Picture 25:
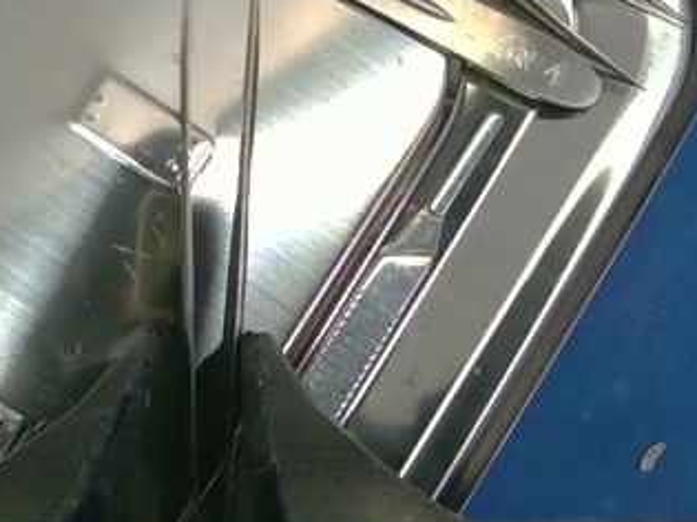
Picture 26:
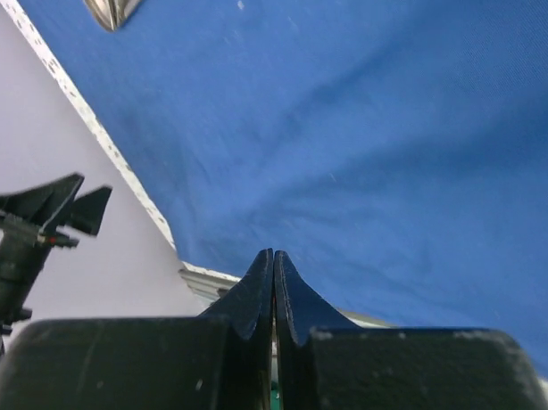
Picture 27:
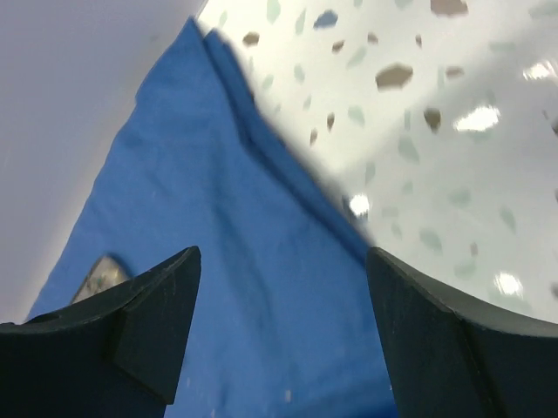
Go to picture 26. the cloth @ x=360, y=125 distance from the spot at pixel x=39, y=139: 28.8 inches
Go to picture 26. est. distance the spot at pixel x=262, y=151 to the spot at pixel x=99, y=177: 23.1 inches
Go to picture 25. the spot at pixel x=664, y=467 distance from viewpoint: 6.7 inches
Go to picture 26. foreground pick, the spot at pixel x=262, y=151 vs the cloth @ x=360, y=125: The cloth @ x=360, y=125
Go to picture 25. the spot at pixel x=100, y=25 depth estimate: 5.8 inches
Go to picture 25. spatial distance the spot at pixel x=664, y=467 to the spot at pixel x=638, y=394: 0.6 inches
